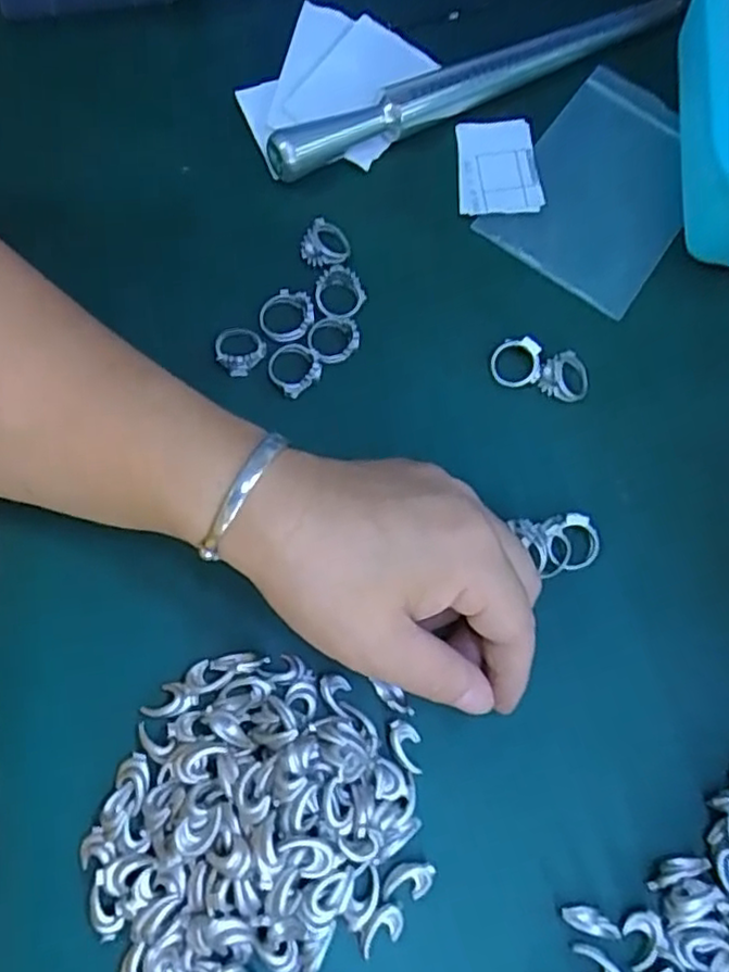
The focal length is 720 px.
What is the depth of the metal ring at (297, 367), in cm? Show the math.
Edge pixels: (276, 348), (309, 389)
Real size ≈ 2.2 cm
Apparent size = √((309 − 276)² + (389 − 348)²) = 53 px
Depth = focal length × real size / apparent size = 720 × 2.2 / 53 = 29.9 cm
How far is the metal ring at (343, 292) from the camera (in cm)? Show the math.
Edge pixels: (340, 266), (340, 318)
Real size ≈ 2.3 cm
Apparent size = 318 − 266 = 52 px
Depth = focal length × real size / apparent size = 720 × 2.3 / 52 = 31.8 cm
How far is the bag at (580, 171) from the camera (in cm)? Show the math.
Edge pixels: (658, 98), (541, 274)
Real size ≈ 10.2 cm
Apparent size = √((658 − 541)² + (274 − 98)²) = 211 px
Depth = focal length × real size / apparent size = 720 × 10.2 / 211 = 34.8 cm
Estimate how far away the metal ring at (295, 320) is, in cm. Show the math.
Edge pixels: (258, 316), (314, 316)
Real size ≈ 2.5 cm
Apparent size = 314 − 258 = 56 px
Depth = focal length × real size / apparent size = 720 × 2.5 / 56 = 32.1 cm
